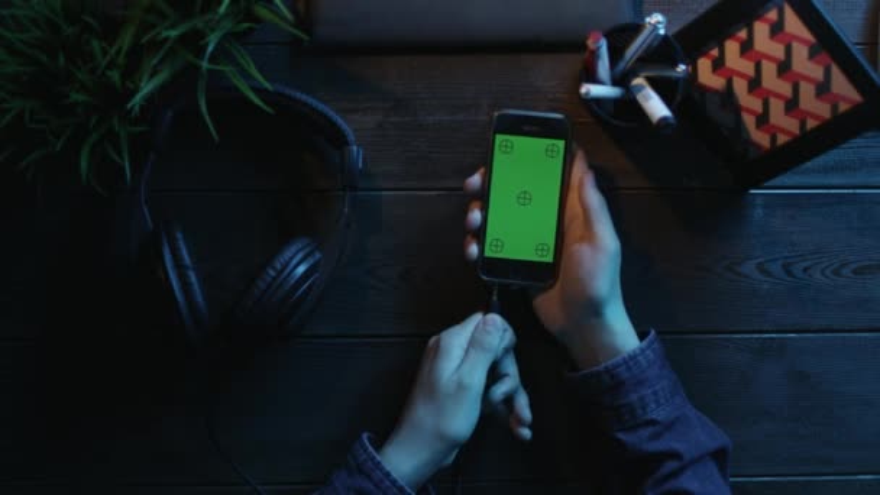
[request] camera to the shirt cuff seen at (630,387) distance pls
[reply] 69.7 cm
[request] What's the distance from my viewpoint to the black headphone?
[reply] 68.3 cm
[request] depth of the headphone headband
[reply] 74.2 cm
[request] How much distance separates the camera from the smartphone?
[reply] 73.8 cm
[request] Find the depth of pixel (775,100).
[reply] 68.2 cm
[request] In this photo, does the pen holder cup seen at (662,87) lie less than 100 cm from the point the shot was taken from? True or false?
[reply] true
